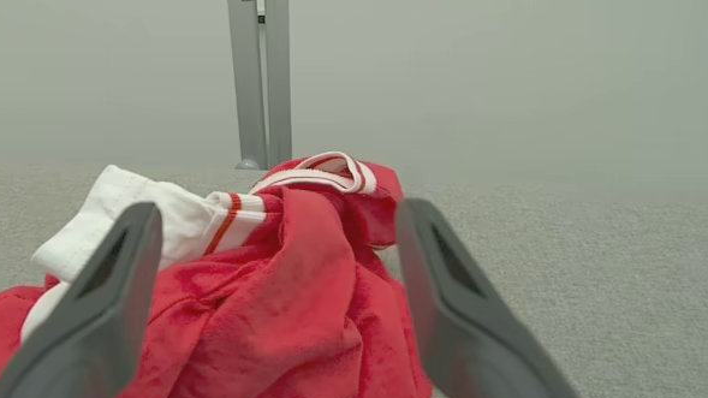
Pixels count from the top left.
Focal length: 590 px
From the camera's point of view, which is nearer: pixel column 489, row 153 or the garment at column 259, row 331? garment at column 259, row 331
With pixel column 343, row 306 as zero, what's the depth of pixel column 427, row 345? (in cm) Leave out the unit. -16
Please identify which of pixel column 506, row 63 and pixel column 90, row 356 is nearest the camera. pixel column 90, row 356
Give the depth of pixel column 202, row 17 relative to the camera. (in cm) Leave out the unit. 77
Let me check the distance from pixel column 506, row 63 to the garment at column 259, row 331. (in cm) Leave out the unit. 64
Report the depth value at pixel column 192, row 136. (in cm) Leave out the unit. 85
